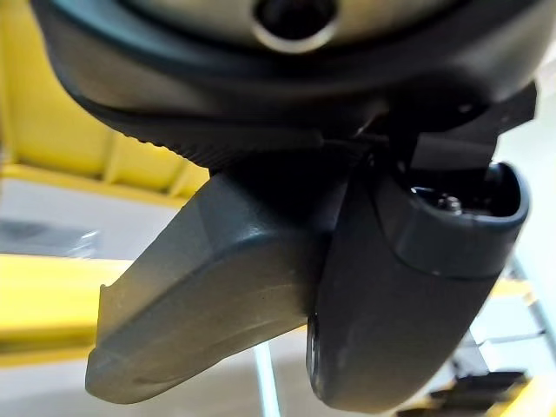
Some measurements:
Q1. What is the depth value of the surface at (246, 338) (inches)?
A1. approximately 4.5 in

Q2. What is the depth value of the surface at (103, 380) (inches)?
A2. approximately 5.5 in

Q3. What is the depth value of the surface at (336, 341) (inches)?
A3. approximately 3.2 in

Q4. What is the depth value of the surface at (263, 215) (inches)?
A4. approximately 3.3 in

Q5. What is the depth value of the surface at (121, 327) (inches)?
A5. approximately 4.6 in

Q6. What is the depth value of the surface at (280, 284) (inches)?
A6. approximately 3.7 in

